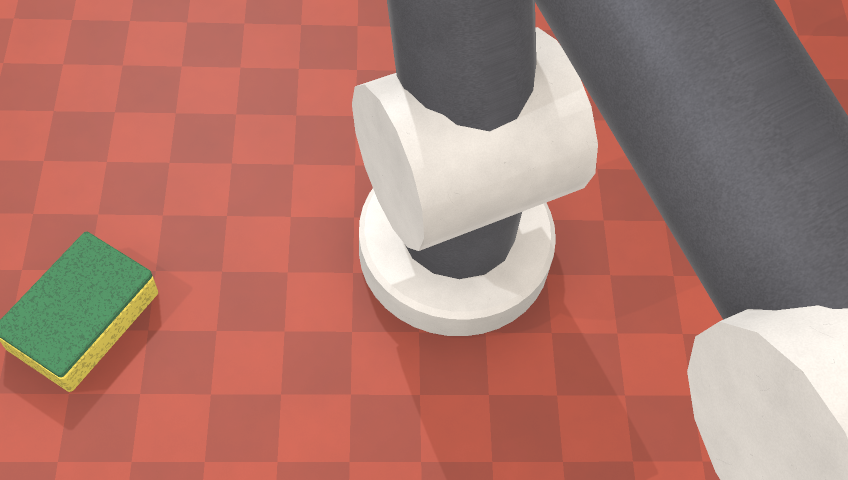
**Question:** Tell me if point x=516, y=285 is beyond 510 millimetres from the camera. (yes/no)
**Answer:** Yes

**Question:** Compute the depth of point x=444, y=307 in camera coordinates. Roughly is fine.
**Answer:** 726 millimetres

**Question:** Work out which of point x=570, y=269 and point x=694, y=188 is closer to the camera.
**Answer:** Point x=694, y=188

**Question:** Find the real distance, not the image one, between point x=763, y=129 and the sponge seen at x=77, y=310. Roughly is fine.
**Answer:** 490 millimetres

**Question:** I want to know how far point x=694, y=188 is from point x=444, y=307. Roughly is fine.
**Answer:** 336 millimetres

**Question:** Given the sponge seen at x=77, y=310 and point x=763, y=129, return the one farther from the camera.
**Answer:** The sponge seen at x=77, y=310

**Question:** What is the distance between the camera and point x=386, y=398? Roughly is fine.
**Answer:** 727 millimetres

